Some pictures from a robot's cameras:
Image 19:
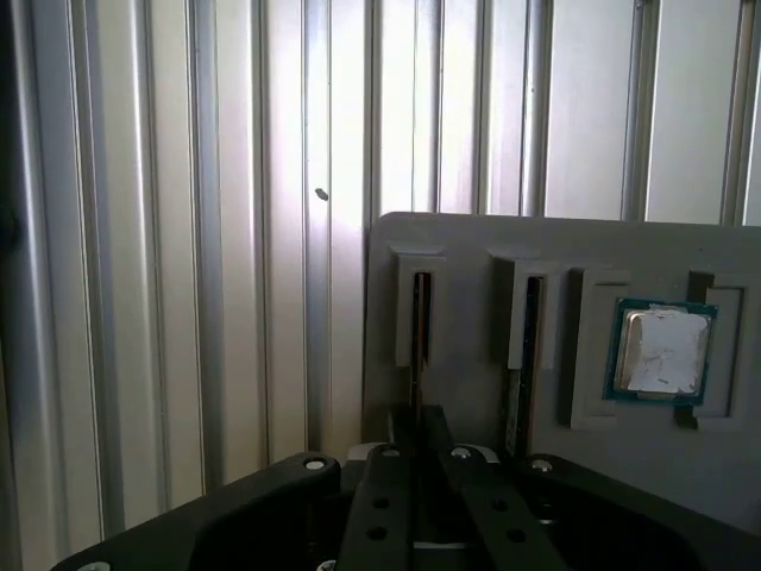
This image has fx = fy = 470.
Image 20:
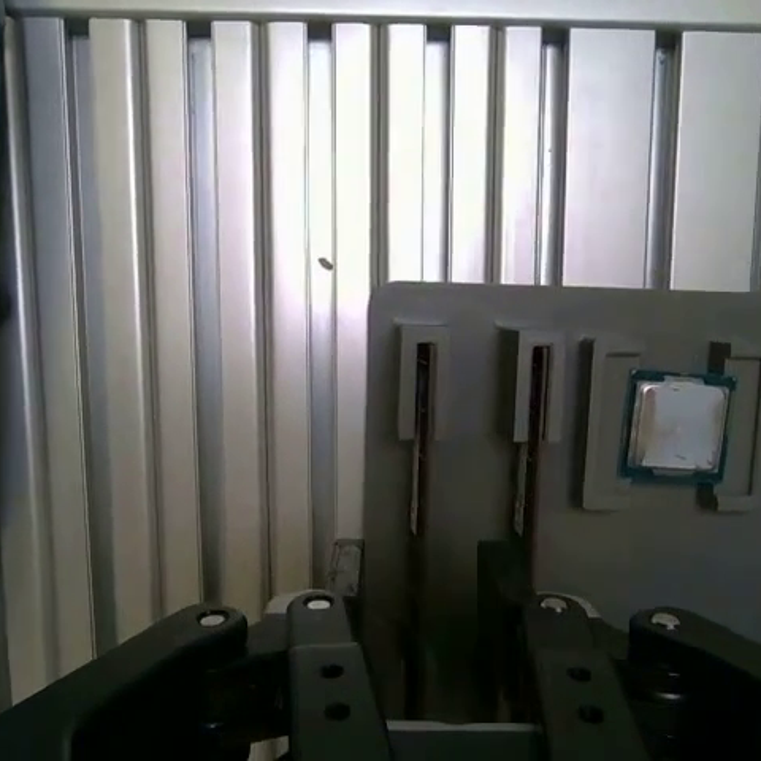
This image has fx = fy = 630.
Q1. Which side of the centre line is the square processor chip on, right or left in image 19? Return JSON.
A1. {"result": "right"}

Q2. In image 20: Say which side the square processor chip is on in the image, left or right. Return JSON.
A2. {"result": "right"}

